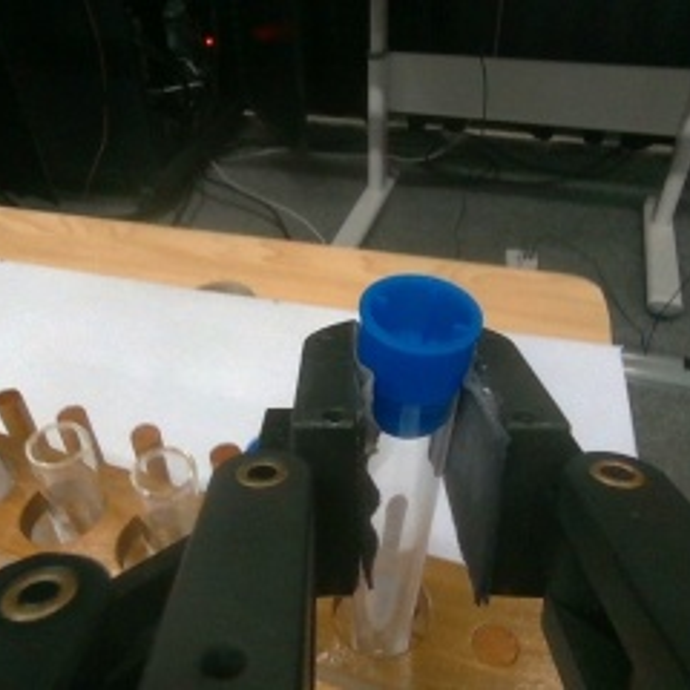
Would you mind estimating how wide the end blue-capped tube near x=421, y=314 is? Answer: 15 millimeters.
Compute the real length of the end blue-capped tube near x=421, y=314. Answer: 22 millimeters.
